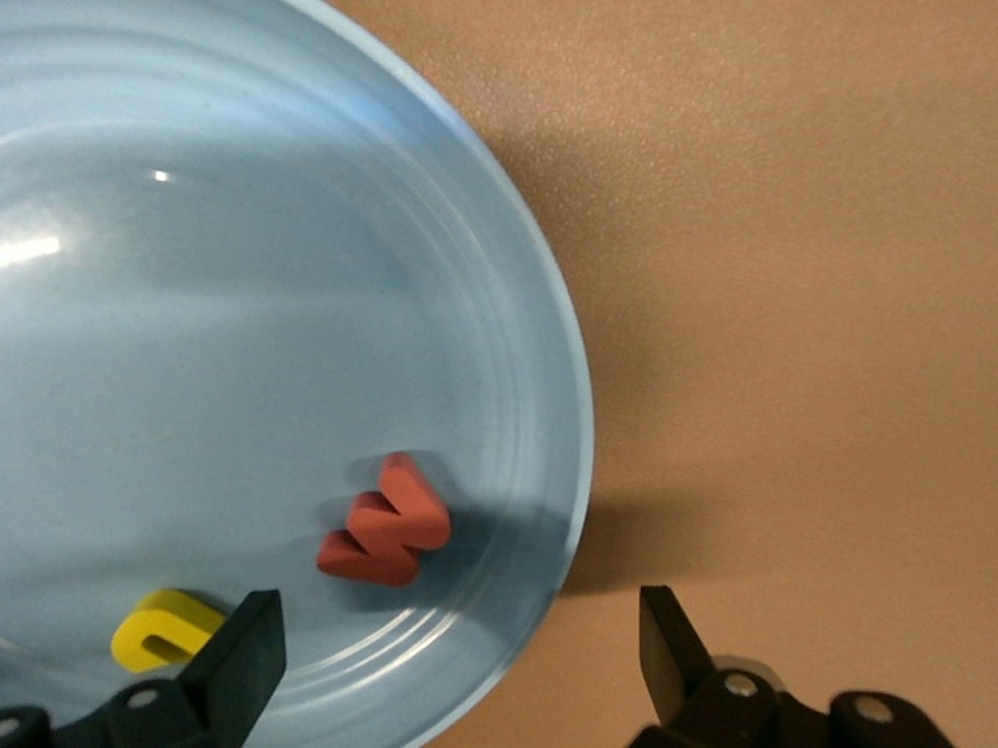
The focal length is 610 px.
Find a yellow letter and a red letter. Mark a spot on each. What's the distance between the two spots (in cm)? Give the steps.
Yellow letter: at (164, 627), depth ≈ 15.3 cm
Red letter: at (385, 530), depth ≈ 14.9 cm
Gap in the image plane ≈ 6.3 cm
Depth gap = 15.3 - 14.9 = 0.4 cm
Total distance = √(gap in the image plane² + depth gap²) = √(6.3² + 0.4²) = 6.3 cm
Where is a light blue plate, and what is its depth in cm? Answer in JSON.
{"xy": [234, 312], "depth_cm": 13.7}
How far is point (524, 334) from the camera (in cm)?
13.2
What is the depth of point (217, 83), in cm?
11.9
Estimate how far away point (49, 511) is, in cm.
14.8
